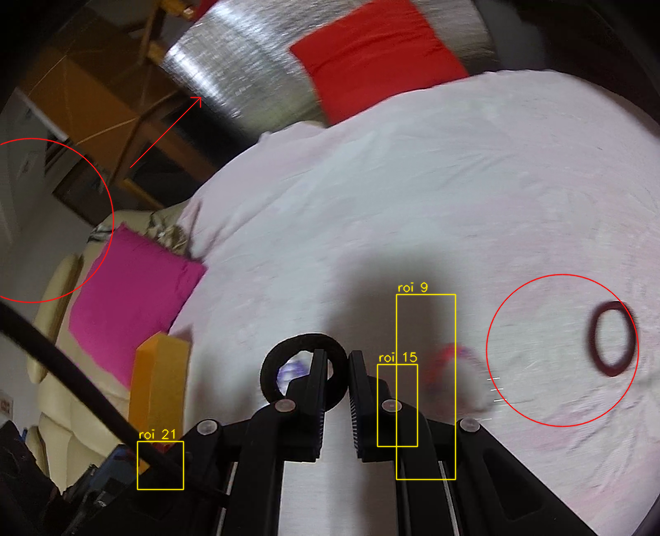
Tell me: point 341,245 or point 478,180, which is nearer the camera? Point 478,180.
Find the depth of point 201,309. 435 millimetres.
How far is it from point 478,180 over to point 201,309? 479 millimetres.
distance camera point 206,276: 511 millimetres.
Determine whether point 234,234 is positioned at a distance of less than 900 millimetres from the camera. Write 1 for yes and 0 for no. 1
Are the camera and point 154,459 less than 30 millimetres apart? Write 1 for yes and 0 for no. 0
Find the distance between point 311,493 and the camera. 164 millimetres.
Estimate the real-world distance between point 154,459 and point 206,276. 520 millimetres.
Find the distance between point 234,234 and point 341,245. 338 millimetres.
